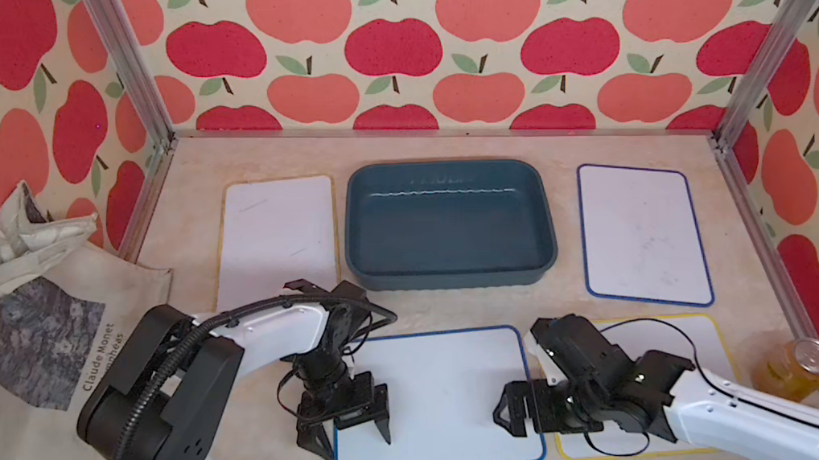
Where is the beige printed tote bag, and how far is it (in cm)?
(43, 318), 82.2 cm
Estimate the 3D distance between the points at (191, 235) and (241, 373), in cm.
64.1
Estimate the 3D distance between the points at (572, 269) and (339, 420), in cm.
48.7
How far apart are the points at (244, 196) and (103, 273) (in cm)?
28.3
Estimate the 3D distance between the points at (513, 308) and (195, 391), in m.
0.61
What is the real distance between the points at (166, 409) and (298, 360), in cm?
27.8
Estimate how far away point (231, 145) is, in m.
1.22
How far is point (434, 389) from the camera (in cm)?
89.0
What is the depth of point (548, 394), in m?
0.75
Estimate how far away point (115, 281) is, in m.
0.95
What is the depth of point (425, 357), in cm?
91.6
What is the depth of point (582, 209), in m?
1.11
